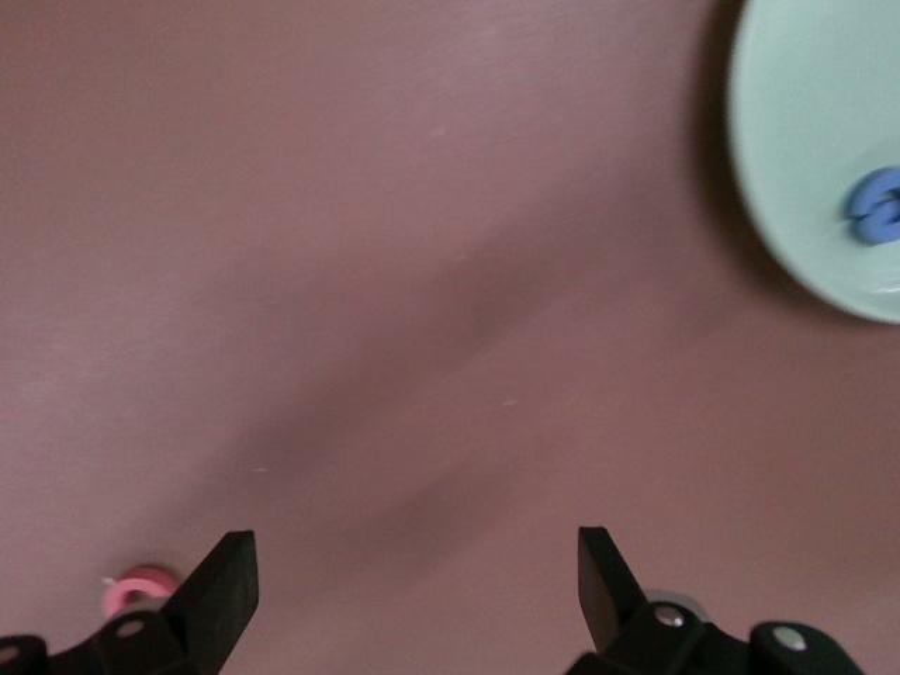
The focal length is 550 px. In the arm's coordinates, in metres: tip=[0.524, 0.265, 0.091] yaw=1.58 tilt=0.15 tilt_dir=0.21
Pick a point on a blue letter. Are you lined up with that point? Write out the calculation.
Blue letter: pixel (875, 206)
Where the gripper would land: (421, 413)
Offset right in the image: about 0.200 m
Offset up in the image: about 0.094 m
Image right, in the arm's axes = (cos(yaw), sin(yaw)) = (cos(1.58), sin(1.58)) = (-0.009, 1.000)
Image up, in the arm's axes = (-sin(yaw), cos(yaw)) = (-1.000, -0.009)
Move = offset right * image right + offset up * image up = 0.200 * (-0.009, 1.000) + 0.094 * (-1.000, -0.009) = (-0.096, 0.199) m
Target = tip + move = (0.524, 0.265) + (-0.096, 0.199) = (0.428, 0.464) m
Distance to move = sqrt((-0.096)^2 + 0.199^2) = 0.221 m
Lined up (within 0.02 m)? 0.221 >= 0.02, so no
